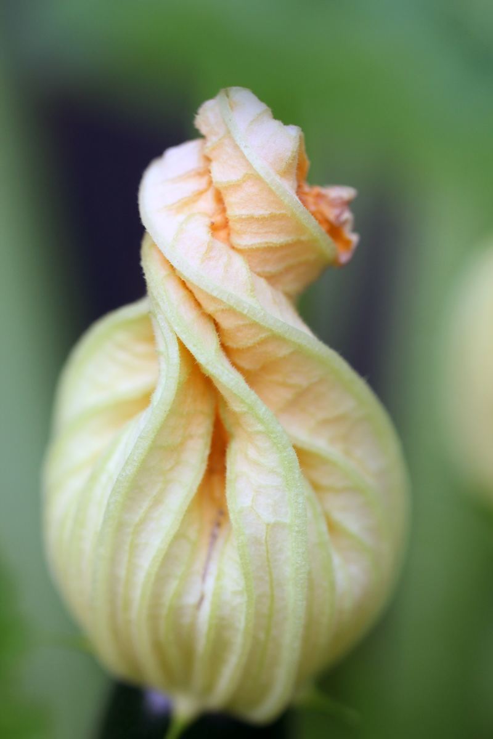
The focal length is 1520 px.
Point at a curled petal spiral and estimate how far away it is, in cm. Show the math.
Pixel: (223, 438)
Endpoints: (219, 709), (232, 88)
Apparent size = sqrt((232 - 219)^2 + (709 - 88)^2) = 621 px
Physical size: about 6.3 cm
Depth = focal length * physical size / apparent size = 1520 * 6.3 / 621 = 15.4 cm
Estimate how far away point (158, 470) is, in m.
0.151
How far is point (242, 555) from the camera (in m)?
0.151
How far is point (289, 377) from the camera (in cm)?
15.0
